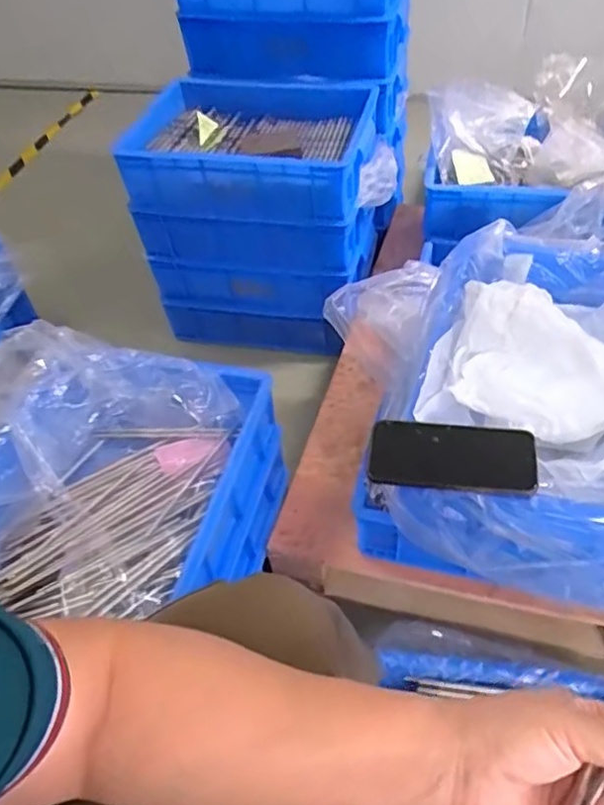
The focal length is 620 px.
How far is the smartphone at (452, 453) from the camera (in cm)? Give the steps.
Edge pixels: (368, 451), (537, 464)
True span parallel to the image plane ≈ 16.6 cm
Span in pixels = √((537 - 368)² + (464 - 451)²) = 169 px
Distance from the camera = focal length × true span / span in pixels = 620 × 16.6 / 169 = 60.9 cm
